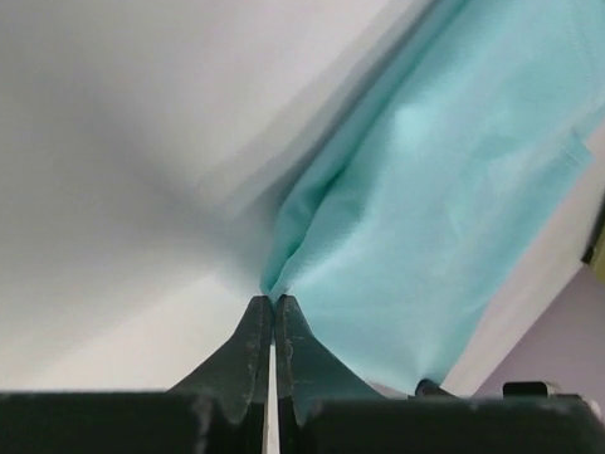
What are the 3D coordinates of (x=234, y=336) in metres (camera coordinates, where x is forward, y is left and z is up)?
(0.107, 0.015, -0.024)

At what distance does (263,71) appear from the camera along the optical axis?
12.9 cm

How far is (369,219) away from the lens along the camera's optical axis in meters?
0.176

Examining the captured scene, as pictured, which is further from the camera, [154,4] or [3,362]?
[3,362]

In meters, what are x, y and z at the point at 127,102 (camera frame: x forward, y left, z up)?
(0.107, 0.039, 0.028)

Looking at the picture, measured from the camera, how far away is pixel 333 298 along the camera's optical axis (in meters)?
0.195

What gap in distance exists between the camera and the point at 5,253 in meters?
0.105

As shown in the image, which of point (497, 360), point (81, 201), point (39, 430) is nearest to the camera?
point (39, 430)

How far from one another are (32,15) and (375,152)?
0.357ft

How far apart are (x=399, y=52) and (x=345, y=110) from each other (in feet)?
0.087

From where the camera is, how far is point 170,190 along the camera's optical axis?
0.422ft

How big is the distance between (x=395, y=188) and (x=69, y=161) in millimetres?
113

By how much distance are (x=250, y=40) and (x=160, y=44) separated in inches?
0.98

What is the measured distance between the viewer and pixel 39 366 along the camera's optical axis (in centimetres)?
13.0

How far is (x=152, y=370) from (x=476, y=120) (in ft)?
0.513

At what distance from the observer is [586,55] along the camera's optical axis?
23.9 cm

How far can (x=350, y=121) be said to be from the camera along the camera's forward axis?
16.4 centimetres

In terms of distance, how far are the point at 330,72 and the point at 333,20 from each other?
15 mm

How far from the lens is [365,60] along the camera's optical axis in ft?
0.510

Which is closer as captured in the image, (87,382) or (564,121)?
(87,382)

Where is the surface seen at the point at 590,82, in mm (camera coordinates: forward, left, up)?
(253, -143, 72)

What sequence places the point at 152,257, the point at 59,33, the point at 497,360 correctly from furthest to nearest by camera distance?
the point at 497,360
the point at 152,257
the point at 59,33
